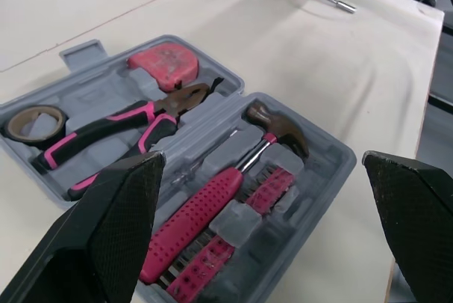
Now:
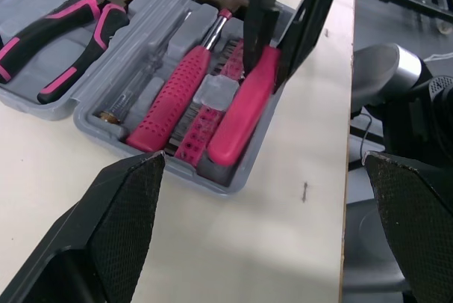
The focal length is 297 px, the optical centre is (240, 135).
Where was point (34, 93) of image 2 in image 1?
[67, 187]
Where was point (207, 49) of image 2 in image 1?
[241, 172]
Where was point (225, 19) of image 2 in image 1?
[268, 143]
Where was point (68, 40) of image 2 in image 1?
[119, 139]
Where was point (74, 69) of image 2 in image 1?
hidden
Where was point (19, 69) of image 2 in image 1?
[66, 160]
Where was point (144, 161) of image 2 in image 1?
on the gripper
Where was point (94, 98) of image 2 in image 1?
hidden
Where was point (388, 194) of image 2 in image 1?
on the gripper
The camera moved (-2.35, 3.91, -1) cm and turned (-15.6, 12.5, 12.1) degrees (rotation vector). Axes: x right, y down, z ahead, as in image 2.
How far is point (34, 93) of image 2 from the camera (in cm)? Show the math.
Same point in image 1: (67, 187)
Lens distortion: small
With the camera's turn undone = (67, 187) rotated by (15.6, -12.5, -12.1) degrees = (-17, 155)
Shift in y = 155 - 93 = 62 px
Pixels from centre = 155 - 135 = 20 px
Depth = (focal length · move down - pixels from centre · move ahead) / shift = (297 · 3.91 - 20 · (-1)) / 62 = (1161.27 - (-20)) / 62 = 1181.27 / 62 = 19.1 cm
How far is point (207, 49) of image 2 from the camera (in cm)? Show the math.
Same point in image 1: (241, 172)
Lens distortion: small
With the camera's turn undone = (241, 172) rotated by (15.6, -12.5, -12.1) degrees = (174, 97)
Shift in y = 97 - 49 = 48 px
Pixels from centre = 97 - 135 = -38 px
Depth = (focal length · move down - pixels from centre · move ahead) / shift = (297 · 3.91 - (-38) · (-1)) / 48 = (1161.27 - 38) / 48 = 1123.27 / 48 = 23.4 cm
